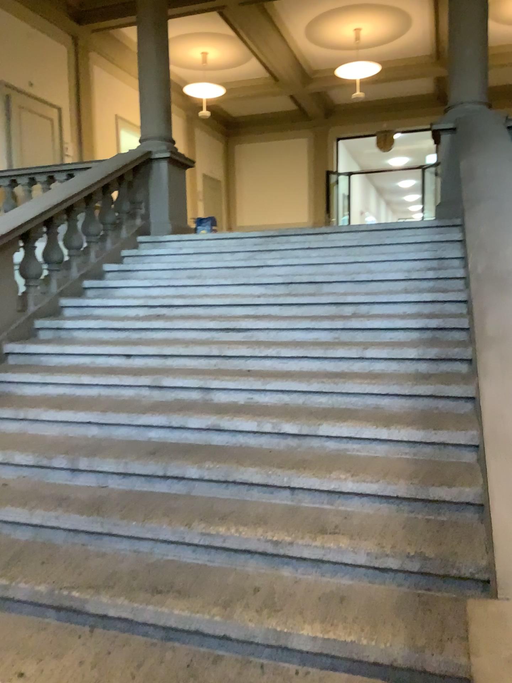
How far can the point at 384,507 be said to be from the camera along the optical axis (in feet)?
7.86

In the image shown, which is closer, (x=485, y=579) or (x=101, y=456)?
(x=485, y=579)

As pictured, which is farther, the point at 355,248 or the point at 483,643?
the point at 355,248

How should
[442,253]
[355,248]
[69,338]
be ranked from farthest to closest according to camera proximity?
[355,248], [442,253], [69,338]

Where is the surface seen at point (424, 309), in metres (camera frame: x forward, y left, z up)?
(3.86, -1.15, 0.17)

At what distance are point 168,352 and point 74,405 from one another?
720 millimetres

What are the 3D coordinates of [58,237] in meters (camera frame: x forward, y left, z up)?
(4.82, 1.66, 0.82)

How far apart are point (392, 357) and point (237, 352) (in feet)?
3.25

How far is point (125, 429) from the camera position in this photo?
317cm

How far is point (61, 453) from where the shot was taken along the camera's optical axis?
9.94 ft

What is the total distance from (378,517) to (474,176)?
7.42ft

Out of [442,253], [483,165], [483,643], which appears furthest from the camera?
[442,253]

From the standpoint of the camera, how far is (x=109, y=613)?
2.13 meters

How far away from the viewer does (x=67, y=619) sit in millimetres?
2195

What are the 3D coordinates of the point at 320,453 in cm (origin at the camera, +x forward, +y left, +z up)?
(275, -31, -58)

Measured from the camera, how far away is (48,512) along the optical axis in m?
2.62

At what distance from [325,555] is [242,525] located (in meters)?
0.38

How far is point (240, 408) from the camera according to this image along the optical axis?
3197mm

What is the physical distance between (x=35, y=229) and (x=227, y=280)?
62.8 inches

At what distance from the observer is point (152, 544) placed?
95.6 inches

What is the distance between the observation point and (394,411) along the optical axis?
9.66 feet

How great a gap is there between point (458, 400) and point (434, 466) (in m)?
0.49

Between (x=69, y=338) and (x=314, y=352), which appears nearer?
(x=314, y=352)
